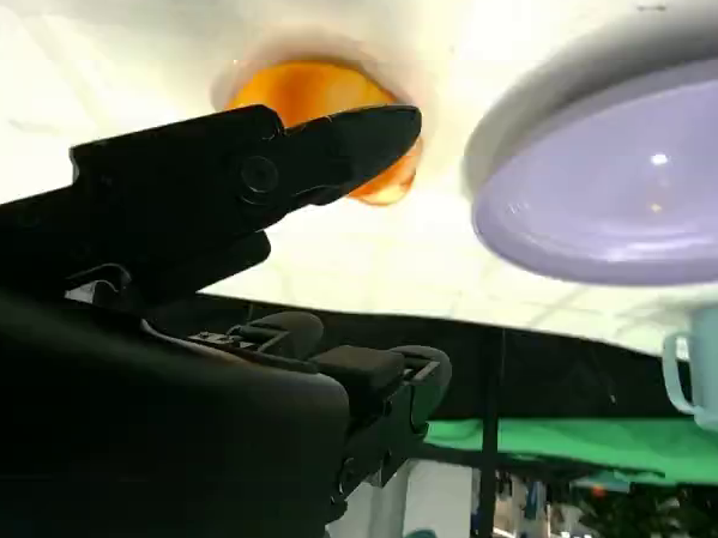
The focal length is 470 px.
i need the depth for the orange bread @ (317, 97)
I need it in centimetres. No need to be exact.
20 centimetres or so.
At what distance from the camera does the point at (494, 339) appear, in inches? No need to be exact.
The point at (494, 339) sits about 33 inches away.
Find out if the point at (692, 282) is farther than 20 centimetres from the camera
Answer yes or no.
Yes.
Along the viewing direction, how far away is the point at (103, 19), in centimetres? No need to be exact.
Looks like 20 centimetres.
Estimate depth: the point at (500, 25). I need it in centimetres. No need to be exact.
18 centimetres.
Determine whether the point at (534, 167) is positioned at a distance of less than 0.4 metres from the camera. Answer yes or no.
Yes.
